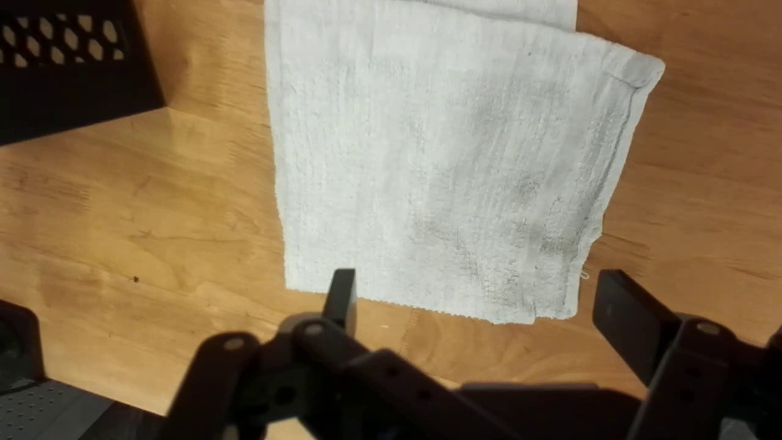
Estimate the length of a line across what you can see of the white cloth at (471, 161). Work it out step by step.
Real size ≈ 22.1 cm
Endpoints: (275, 161), (624, 161)
Size in pixels = 624 - 275 = 349 px
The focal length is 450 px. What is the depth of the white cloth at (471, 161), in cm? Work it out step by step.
Distance from the camera = focal length * real size / size in pixels = 450 * 22.1 / 349 = 28.5 cm
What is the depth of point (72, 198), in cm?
35.3
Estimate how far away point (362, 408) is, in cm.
9.1
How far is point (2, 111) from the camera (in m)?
0.202
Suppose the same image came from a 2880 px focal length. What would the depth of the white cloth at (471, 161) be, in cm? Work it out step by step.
Distance from the camera = focal length * real size / size in pixels = 2880 * 22.1 / 349 = 182.4 cm
